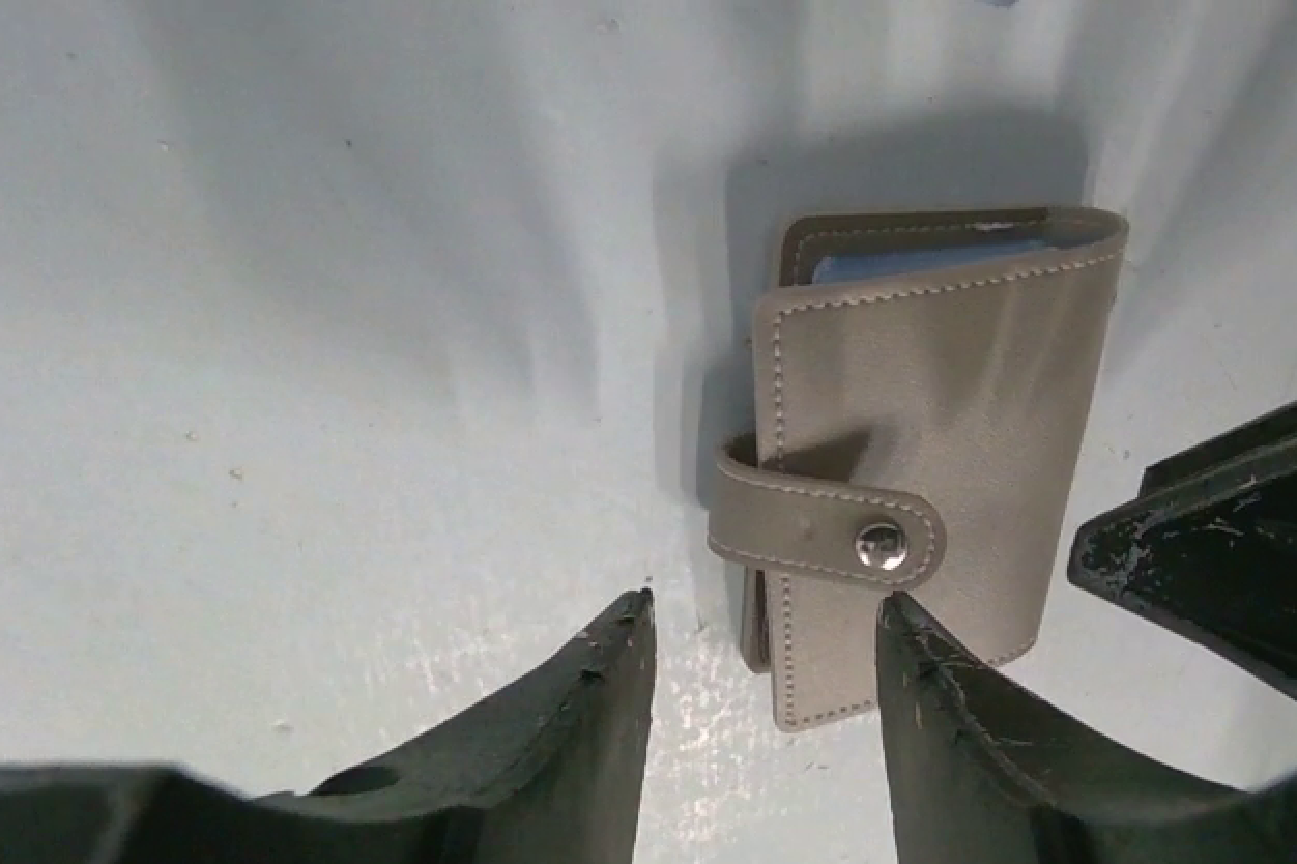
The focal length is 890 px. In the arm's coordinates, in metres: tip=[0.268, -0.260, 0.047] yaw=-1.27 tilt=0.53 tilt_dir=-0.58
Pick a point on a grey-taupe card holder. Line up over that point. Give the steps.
Grey-taupe card holder: at (891, 487)
Spot straight below the gripper: (705, 530)
Offset right in the picture ≈ 0.037 m
Offset up in the picture ≈ 0.003 m
Picture right, in the arm's axes = (cos(yaw), sin(yaw)) = (cos(-1.27), sin(-1.27)) = (0.296, -0.955)
Picture up, in the arm's axes = (-sin(yaw), cos(yaw)) = (0.955, 0.296)
Move = offset right · picture right + offset up · picture up = 0.037 · (0.296, -0.955) + 0.003 · (0.955, 0.296) = (0.014, -0.034) m
Target = tip + move = (0.268, -0.260) + (0.014, -0.034) = (0.282, -0.294) m
Distance to move = √(0.014² + (-0.034)²) = 0.037 m
Lined up before the move (within 0.02 m)? 0.037 ≥ 0.02, so no
